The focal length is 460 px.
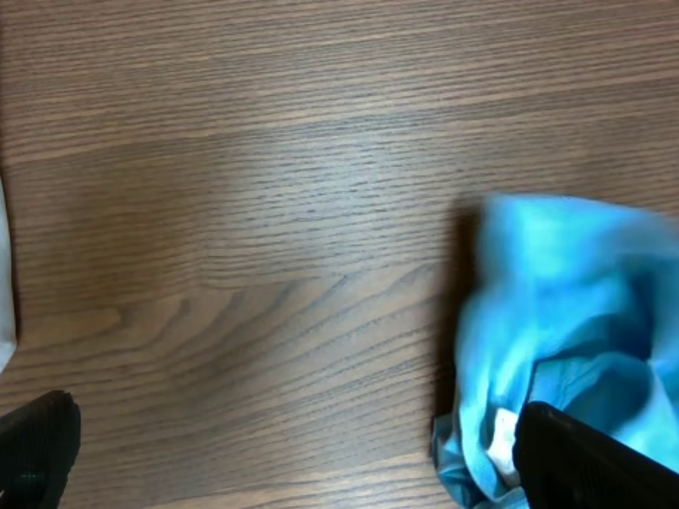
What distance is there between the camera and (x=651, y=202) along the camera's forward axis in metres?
0.307

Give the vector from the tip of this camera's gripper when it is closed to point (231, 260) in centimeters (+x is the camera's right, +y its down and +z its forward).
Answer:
(-5.4, -3.0, 16.7)

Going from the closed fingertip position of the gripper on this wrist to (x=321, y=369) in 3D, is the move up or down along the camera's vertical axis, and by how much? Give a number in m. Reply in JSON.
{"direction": "down", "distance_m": 0.036}

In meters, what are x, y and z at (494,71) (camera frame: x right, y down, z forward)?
(0.091, -0.109, 0.281)

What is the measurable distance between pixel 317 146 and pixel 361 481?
207 mm

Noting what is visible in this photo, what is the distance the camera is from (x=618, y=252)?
0.262 metres

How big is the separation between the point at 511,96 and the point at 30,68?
0.274m

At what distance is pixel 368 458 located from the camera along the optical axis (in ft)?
0.943

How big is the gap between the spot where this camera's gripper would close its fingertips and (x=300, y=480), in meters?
0.214

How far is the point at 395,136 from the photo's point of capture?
27.3 centimetres

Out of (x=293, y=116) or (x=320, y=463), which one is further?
(x=320, y=463)

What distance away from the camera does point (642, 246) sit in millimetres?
263

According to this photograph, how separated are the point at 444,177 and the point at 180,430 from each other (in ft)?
0.715

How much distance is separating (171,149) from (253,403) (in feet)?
0.511

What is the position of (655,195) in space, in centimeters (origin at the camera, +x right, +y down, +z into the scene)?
(20.0, -3.7, 30.7)

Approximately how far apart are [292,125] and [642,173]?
0.223 m

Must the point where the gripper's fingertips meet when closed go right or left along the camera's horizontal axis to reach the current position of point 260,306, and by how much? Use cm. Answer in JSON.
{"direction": "left", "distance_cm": 3.7}

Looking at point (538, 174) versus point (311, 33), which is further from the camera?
point (538, 174)

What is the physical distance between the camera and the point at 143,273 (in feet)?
0.830

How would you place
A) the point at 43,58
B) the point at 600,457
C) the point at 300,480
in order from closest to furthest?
1. the point at 600,457
2. the point at 43,58
3. the point at 300,480

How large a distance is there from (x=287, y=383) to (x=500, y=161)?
0.185 m

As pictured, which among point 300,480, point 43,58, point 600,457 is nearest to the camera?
point 600,457

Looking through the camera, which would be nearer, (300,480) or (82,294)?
(82,294)

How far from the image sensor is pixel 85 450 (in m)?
0.255

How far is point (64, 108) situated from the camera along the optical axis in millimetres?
238

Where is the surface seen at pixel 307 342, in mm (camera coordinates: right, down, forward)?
(-20, 53, 274)

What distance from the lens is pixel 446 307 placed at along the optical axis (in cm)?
28.8
